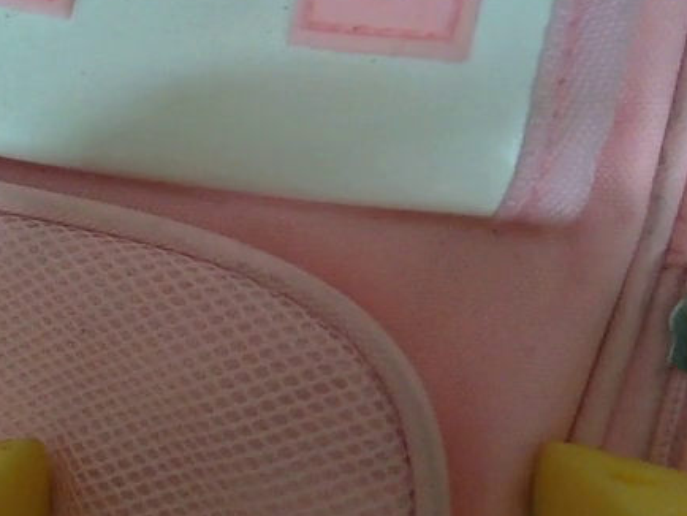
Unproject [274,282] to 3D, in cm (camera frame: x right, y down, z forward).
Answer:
(-1.0, 0.4, 9.2)

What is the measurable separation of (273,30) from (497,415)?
0.065 meters

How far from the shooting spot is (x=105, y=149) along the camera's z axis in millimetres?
91

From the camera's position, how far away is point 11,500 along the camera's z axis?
7.9 cm

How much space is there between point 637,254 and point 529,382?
0.080 ft

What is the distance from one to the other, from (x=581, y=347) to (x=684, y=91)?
0.130 ft

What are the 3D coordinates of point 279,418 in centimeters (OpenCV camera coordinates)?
(-0.9, 2.3, 9.1)

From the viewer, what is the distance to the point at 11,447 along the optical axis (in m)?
0.083

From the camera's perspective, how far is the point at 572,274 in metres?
0.095

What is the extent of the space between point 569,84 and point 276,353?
56mm

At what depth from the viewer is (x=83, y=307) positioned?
9.2cm

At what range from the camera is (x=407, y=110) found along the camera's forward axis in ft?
0.290

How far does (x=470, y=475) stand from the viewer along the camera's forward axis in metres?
0.098

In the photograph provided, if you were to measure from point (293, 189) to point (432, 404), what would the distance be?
0.038 m

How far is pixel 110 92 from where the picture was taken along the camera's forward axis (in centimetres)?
8.9

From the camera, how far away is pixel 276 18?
88mm

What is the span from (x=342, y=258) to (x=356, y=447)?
0.091 ft

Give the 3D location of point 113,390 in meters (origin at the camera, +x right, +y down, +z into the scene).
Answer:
(-0.035, 0.020, 0.092)
